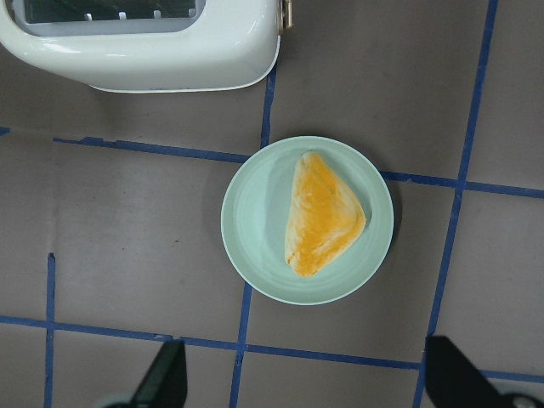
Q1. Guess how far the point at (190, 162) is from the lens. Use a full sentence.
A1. Seen from the camera, the point at (190, 162) lies at a depth of 467 mm.

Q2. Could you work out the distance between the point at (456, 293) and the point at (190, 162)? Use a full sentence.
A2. The 3D distance between the point at (456, 293) and the point at (190, 162) comes to 366 mm.

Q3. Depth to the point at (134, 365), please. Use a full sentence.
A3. Seen from the camera, the point at (134, 365) lies at a depth of 507 mm.

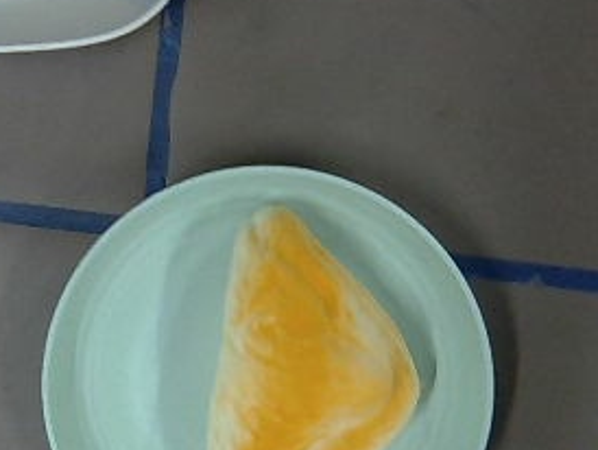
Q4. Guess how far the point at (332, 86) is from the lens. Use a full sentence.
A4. Seen from the camera, the point at (332, 86) lies at a depth of 462 mm.

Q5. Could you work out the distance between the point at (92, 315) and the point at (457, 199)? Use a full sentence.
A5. The 3D distance between the point at (92, 315) and the point at (457, 199) comes to 173 mm.

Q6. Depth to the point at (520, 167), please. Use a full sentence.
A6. Seen from the camera, the point at (520, 167) lies at a depth of 471 mm.

